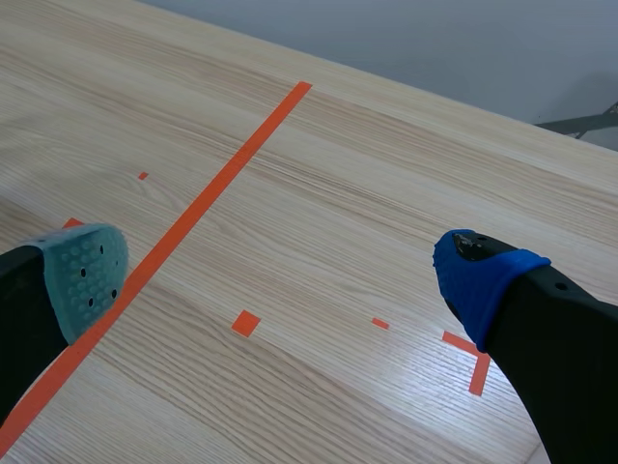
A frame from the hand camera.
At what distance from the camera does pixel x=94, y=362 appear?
The camera is 31.7cm from pixel x=94, y=362.

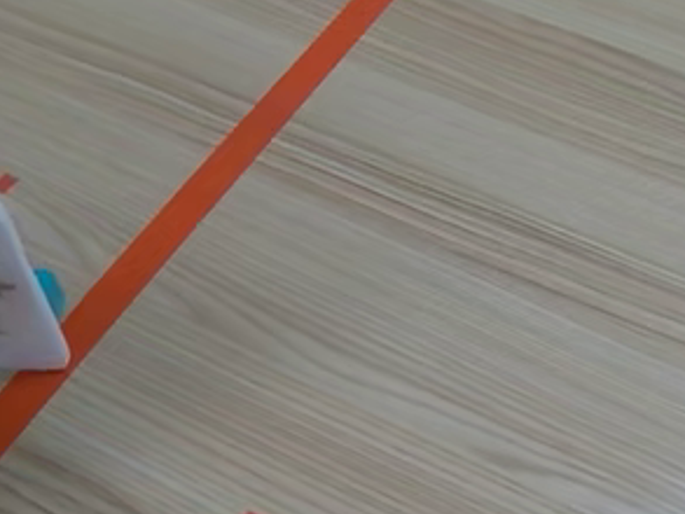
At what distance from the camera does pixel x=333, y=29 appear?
The camera is 50.2cm from pixel x=333, y=29.

